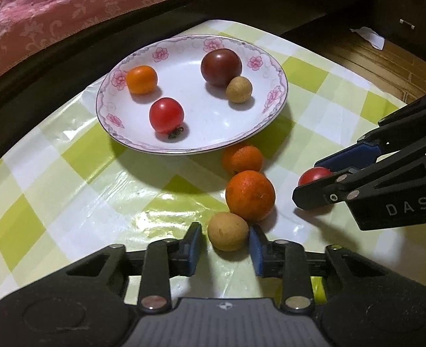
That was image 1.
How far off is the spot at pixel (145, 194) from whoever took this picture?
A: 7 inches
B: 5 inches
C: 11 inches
A
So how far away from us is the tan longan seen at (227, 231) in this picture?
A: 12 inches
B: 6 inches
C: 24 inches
B
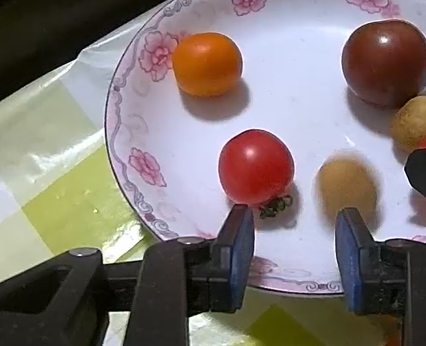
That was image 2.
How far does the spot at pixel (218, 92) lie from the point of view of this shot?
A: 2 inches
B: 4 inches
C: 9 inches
C
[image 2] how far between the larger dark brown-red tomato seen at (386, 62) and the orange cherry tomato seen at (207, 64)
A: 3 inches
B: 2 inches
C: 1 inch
A
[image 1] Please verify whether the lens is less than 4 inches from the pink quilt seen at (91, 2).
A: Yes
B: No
B
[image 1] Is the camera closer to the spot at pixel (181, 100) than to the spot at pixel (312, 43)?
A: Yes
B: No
A
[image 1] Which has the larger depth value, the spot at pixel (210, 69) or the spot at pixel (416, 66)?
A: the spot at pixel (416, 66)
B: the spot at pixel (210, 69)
A
